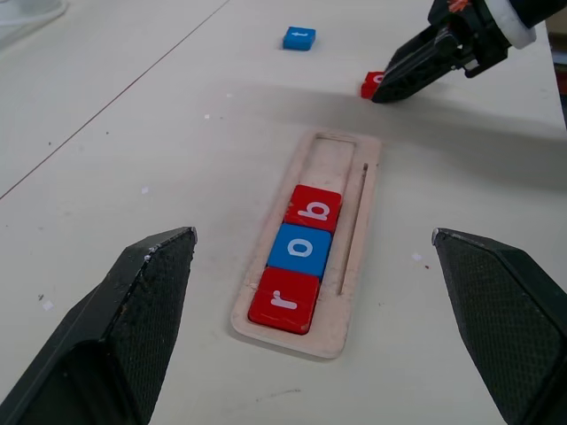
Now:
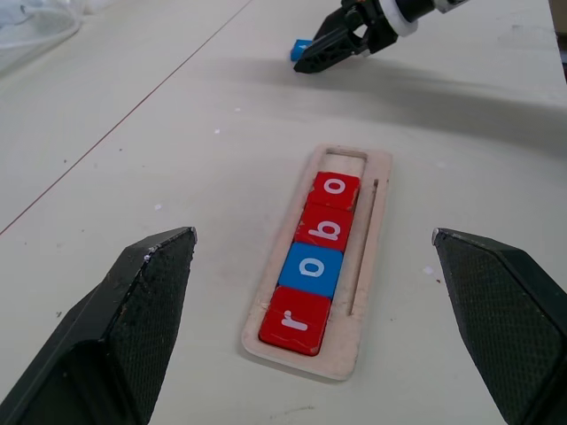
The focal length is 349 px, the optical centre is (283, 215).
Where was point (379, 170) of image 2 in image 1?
[369, 155]
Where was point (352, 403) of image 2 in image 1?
[341, 380]
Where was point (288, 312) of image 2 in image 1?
[277, 292]
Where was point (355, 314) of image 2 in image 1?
[345, 294]
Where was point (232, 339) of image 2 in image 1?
[221, 319]
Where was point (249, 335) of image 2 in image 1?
[238, 315]
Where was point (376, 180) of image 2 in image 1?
[366, 164]
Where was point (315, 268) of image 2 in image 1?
[304, 249]
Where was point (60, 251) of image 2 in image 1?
[44, 234]
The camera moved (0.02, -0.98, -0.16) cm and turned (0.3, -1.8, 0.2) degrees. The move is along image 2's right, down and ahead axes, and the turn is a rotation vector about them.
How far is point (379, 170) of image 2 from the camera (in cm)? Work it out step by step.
In image 1: (369, 155)
Lens distortion: small
With the camera's turn undone = (369, 155) rotated by (-0.3, 1.8, -0.2) degrees = (380, 156)
Shift in y = 156 - 170 = -14 px
Pixels from centre = 156 - 215 = -59 px
Depth = (focal length * move down - pixels from centre * move ahead) / shift = (349 * (-0.98) - (-59) * (-0.16)) / (-14) = (-342.02 - 9.44) / (-14) = -351.46 / (-14) = 25.1 cm
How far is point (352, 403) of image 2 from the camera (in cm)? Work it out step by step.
In image 1: (341, 380)
Lens distortion: small
With the camera's turn undone = (341, 380) rotated by (-0.3, 1.8, -0.2) degrees = (353, 383)
Shift in y = 383 - 403 = -20 px
Pixels from centre = 383 - 215 = 168 px
Depth = (focal length * move down - pixels from centre * move ahead) / shift = (349 * (-0.98) - 168 * (-0.16)) / (-20) = (-342.02 - (-26.88)) / (-20) = -315.14 / (-20) = 15.8 cm
